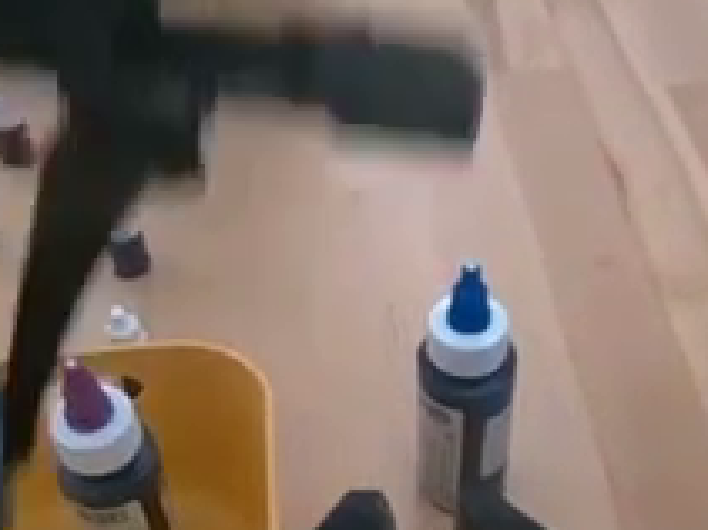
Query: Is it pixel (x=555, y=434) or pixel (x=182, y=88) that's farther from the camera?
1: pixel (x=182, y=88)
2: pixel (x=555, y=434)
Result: 2
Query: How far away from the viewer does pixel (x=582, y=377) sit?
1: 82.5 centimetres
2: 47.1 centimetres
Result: 2
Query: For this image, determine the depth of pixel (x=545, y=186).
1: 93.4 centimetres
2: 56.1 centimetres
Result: 2
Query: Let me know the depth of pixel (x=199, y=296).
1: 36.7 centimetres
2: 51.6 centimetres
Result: 2
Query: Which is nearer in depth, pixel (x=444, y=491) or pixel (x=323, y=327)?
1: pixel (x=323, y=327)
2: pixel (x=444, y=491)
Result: 2
